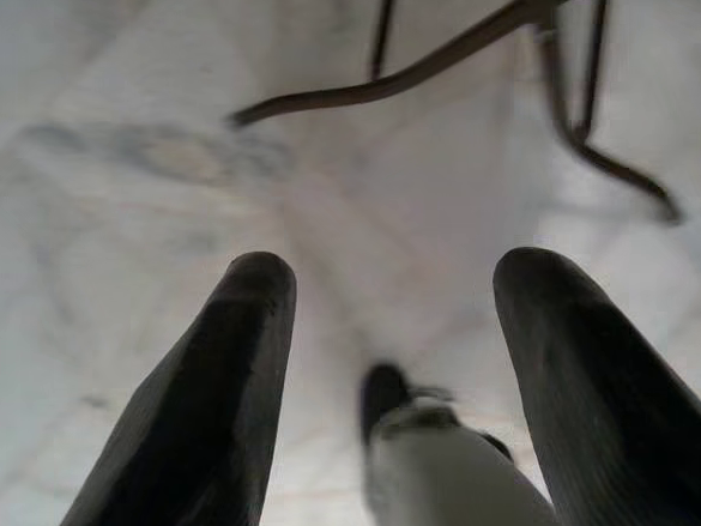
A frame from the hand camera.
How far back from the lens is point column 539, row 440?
About 8.1 cm

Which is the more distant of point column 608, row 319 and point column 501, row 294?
Point column 501, row 294

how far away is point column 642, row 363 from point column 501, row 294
About 3.9 cm

